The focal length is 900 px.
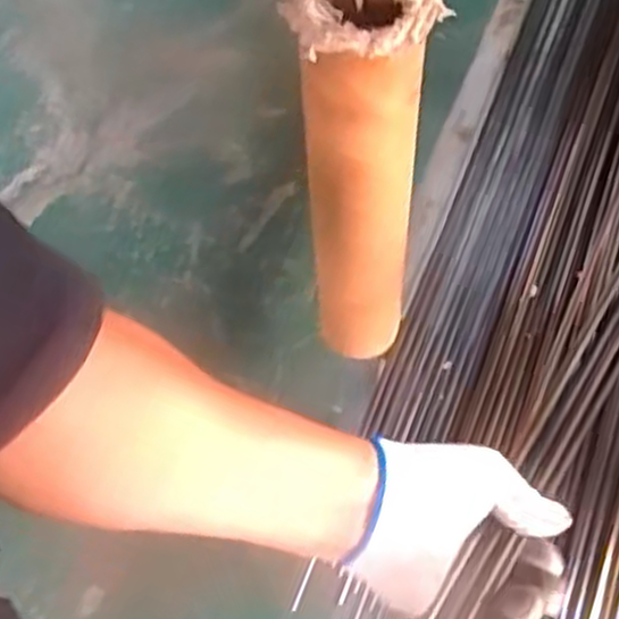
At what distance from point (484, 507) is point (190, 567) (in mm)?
996

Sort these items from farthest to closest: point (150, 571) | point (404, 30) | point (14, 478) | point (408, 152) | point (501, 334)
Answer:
1. point (150, 571)
2. point (501, 334)
3. point (408, 152)
4. point (404, 30)
5. point (14, 478)

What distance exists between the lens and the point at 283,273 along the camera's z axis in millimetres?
1724

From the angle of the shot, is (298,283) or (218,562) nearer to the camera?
(218,562)

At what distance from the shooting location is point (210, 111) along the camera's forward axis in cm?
192.8

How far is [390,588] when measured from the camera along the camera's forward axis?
536mm

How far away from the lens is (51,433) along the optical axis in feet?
1.52

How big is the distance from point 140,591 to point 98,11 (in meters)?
1.31

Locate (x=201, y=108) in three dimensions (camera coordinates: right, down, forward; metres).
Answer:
(-0.228, -0.431, 1.944)

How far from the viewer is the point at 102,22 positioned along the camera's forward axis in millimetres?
2081

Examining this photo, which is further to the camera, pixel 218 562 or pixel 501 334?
pixel 218 562

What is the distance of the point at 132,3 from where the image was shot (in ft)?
6.84

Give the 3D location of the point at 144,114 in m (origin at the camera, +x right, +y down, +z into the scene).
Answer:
(-0.352, -0.423, 1.974)

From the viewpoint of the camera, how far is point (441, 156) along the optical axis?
1154 mm

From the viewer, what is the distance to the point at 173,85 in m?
2.00

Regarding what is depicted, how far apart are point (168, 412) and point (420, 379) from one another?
61.3cm

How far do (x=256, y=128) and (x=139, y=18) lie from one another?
0.45 meters

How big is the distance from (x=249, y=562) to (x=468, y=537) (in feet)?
3.12

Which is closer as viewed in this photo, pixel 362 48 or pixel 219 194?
pixel 362 48

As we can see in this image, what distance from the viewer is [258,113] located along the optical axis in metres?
1.89

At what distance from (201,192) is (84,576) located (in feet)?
2.56

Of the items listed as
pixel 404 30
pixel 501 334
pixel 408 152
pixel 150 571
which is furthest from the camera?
pixel 150 571

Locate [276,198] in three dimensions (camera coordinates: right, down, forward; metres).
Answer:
(-0.063, -0.222, 1.801)
